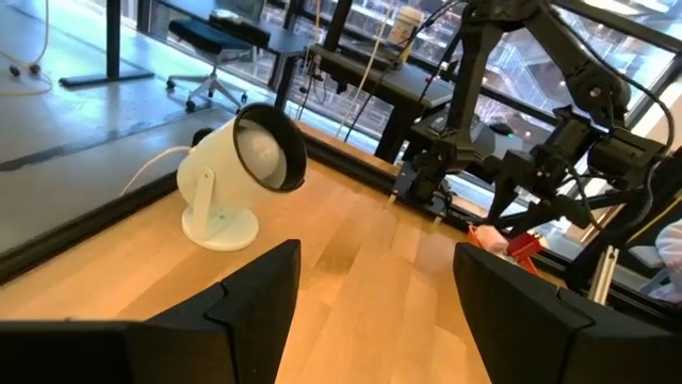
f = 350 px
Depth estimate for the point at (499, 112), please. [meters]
3.202
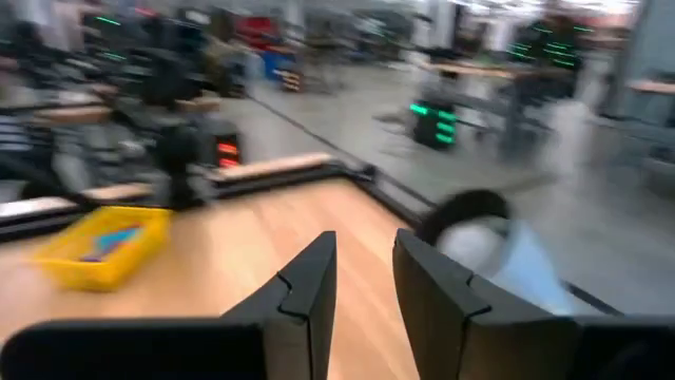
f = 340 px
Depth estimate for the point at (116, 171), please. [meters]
2.846
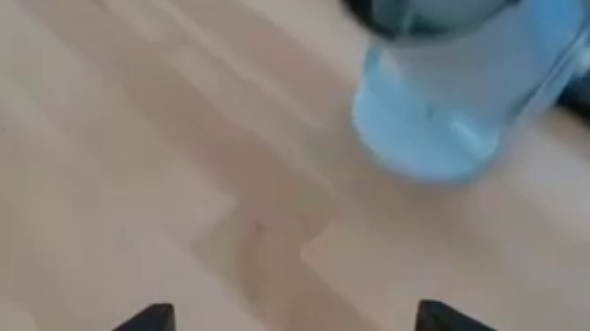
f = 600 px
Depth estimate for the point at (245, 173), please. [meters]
0.394
